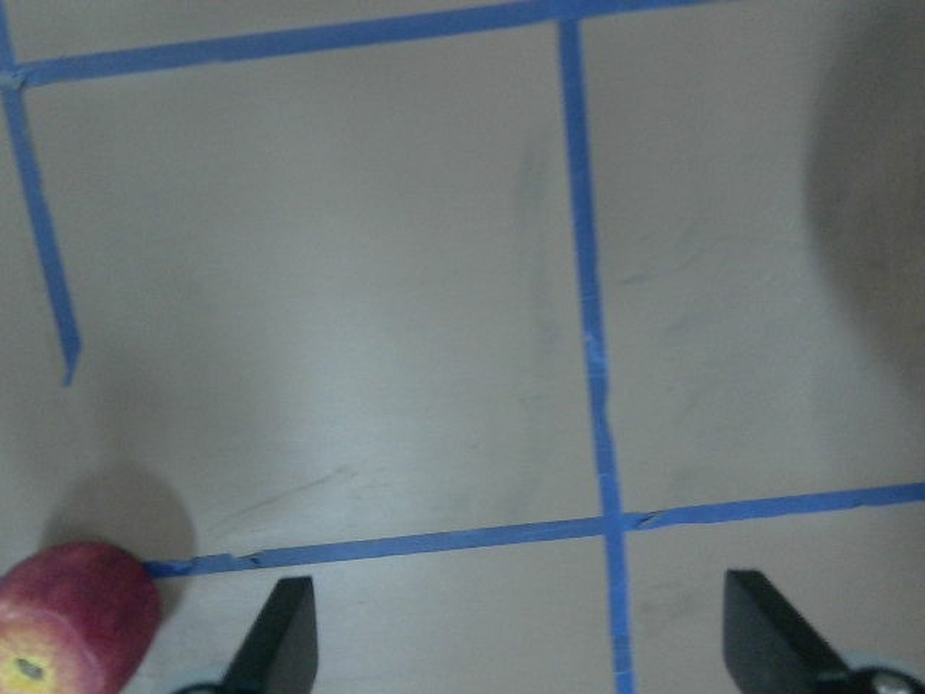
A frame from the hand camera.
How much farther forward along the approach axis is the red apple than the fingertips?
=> Approximately 4.8 inches.
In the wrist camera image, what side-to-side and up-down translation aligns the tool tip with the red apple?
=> Left: 7.1 inches, down: 2.6 inches.
